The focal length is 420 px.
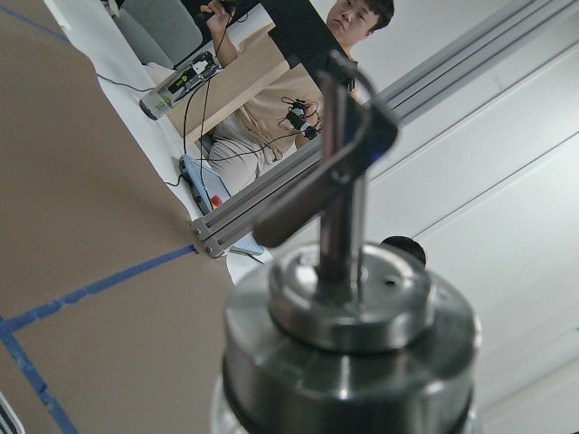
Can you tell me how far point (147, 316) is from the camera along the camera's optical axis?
0.431 metres

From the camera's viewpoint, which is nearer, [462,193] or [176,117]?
[176,117]

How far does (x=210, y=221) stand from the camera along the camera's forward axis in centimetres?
64.5

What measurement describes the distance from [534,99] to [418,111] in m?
2.198

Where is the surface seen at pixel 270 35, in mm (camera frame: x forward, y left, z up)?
(1246, 59, 536)

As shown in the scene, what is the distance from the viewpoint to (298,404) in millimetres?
118

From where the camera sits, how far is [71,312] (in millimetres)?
347

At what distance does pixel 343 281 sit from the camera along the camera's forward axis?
140 millimetres

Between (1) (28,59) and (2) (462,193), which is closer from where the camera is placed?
(1) (28,59)

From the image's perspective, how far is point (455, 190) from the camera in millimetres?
2457

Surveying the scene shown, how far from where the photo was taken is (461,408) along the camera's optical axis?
0.129 meters

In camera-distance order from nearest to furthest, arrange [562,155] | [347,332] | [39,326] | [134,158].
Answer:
1. [347,332]
2. [39,326]
3. [134,158]
4. [562,155]

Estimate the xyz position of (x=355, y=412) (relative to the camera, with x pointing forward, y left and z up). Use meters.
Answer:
(0.114, -0.018, -0.054)

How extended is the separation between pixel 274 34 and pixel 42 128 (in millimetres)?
923

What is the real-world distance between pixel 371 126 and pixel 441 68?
51.7 cm

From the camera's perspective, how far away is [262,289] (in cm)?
15.2

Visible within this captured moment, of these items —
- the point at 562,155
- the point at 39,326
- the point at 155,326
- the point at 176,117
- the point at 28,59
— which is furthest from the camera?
the point at 562,155

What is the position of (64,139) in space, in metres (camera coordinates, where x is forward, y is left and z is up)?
(0.499, 0.270, 0.091)

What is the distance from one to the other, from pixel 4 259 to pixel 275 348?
28.7cm

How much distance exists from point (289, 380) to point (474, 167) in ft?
8.423

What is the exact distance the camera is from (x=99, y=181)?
51.0 centimetres

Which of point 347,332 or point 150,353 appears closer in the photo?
point 347,332

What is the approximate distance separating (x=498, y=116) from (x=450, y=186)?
0.476 meters
